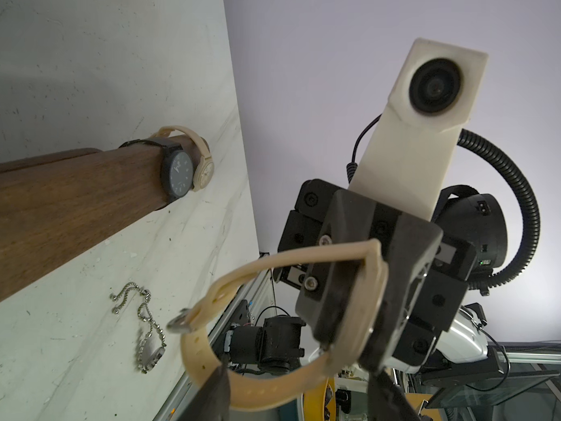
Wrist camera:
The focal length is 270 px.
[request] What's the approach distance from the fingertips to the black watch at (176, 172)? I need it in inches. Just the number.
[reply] 6.8
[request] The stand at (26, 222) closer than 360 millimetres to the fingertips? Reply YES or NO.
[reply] YES
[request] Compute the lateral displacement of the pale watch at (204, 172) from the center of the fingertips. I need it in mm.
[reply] left: 102
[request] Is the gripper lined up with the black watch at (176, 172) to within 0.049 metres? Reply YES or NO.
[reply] NO
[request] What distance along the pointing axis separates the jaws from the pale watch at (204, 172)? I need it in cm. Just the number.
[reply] 21.6
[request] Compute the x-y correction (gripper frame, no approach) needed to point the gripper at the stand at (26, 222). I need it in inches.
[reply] left: 5.2, up: 1.2
